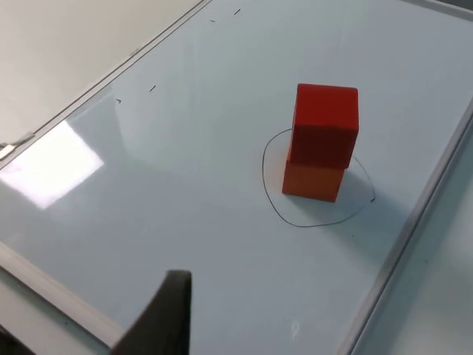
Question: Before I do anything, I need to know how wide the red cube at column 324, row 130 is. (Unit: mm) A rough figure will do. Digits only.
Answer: 50

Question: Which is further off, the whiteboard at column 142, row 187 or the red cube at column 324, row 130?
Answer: whiteboard

